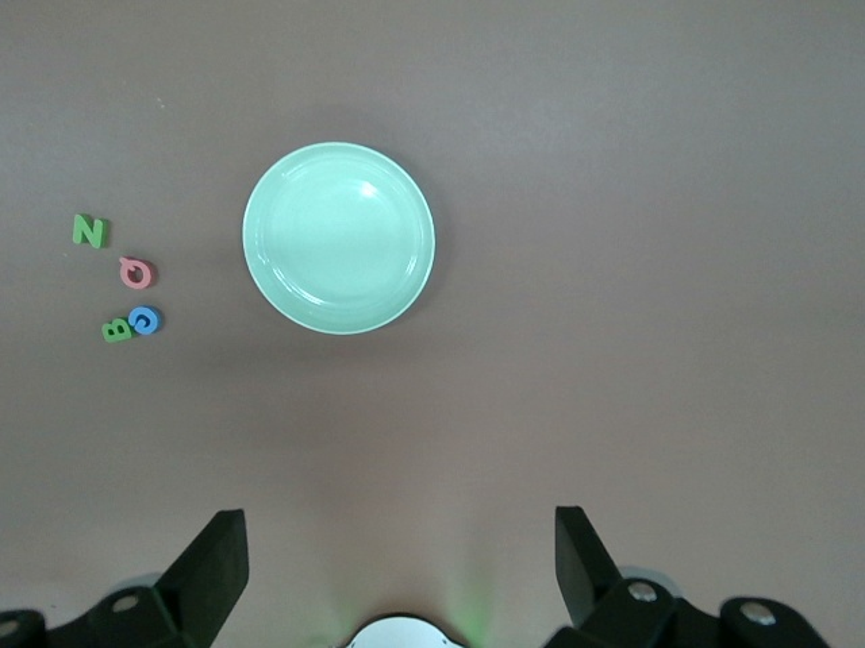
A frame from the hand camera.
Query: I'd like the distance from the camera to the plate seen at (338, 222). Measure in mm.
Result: About 558 millimeters.
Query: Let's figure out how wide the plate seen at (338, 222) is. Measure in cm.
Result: About 19.7 centimeters.
